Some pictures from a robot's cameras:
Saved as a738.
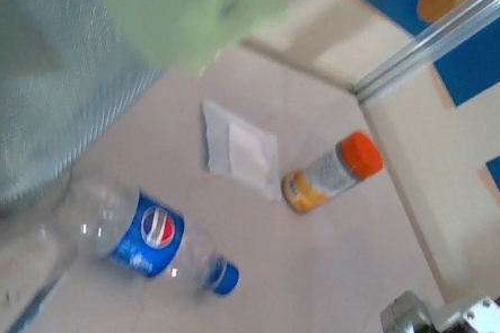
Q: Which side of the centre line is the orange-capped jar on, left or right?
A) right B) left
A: A)
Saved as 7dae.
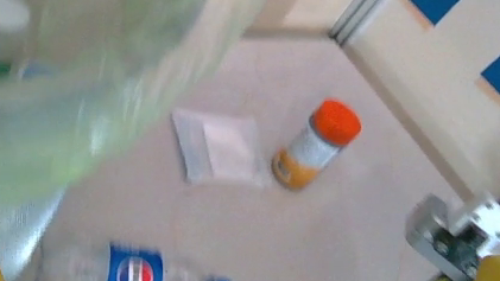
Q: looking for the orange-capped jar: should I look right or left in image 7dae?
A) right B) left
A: A)
